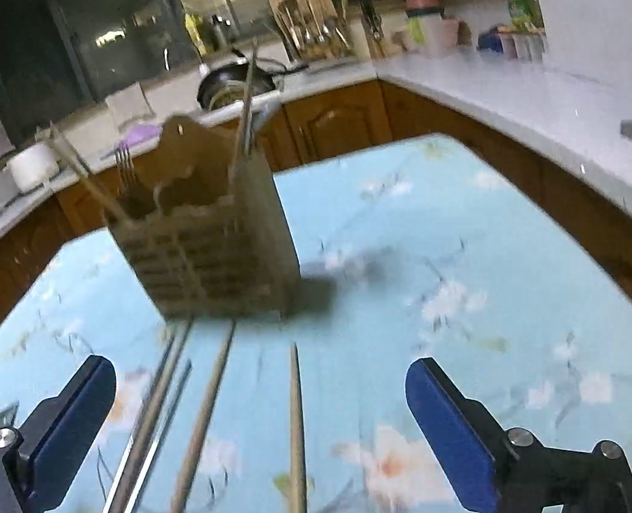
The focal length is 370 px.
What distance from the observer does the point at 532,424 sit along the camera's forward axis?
177 mm

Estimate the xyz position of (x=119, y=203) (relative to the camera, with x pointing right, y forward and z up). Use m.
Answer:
(-0.181, 0.310, 0.050)

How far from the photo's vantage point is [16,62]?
60.16 inches

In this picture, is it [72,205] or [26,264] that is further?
[72,205]

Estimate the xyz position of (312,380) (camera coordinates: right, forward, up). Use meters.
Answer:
(0.000, 0.254, -0.087)

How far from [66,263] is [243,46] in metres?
1.408

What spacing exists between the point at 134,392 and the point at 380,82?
1.218 m

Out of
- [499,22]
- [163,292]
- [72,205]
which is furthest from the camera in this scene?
[72,205]

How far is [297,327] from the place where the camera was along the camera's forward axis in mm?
307

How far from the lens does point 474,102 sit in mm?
547

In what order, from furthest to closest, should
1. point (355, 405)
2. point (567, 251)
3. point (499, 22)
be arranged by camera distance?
1. point (499, 22)
2. point (567, 251)
3. point (355, 405)

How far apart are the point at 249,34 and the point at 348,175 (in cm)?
154.3

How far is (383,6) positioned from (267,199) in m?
1.768

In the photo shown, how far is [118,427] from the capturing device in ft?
0.812

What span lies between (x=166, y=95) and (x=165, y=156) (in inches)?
64.16

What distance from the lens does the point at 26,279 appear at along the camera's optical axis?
1082 millimetres

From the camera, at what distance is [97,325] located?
0.382 metres

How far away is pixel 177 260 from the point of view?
0.309 m

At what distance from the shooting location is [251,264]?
29.8 centimetres

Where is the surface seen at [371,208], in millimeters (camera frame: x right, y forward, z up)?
(67, 446, 58)

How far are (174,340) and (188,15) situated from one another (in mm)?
1749

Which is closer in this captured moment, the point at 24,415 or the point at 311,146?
the point at 24,415

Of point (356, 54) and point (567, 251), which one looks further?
point (356, 54)
